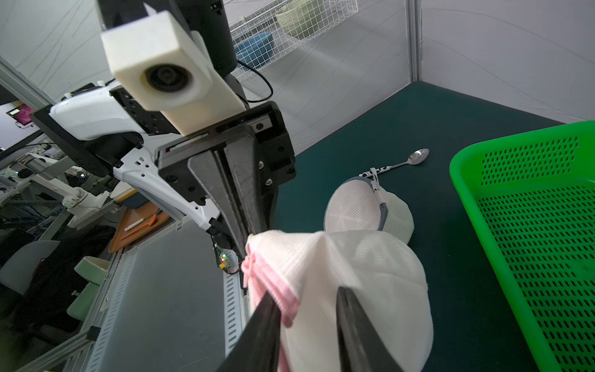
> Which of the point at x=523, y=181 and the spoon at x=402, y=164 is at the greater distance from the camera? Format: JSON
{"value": "spoon at x=402, y=164"}
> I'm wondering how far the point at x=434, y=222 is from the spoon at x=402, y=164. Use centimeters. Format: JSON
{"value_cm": 17.4}
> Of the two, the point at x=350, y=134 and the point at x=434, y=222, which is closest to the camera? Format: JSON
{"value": "point at x=434, y=222"}
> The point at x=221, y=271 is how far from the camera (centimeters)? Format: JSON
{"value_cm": 54.6}
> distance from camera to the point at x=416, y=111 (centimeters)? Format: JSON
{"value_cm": 69.1}
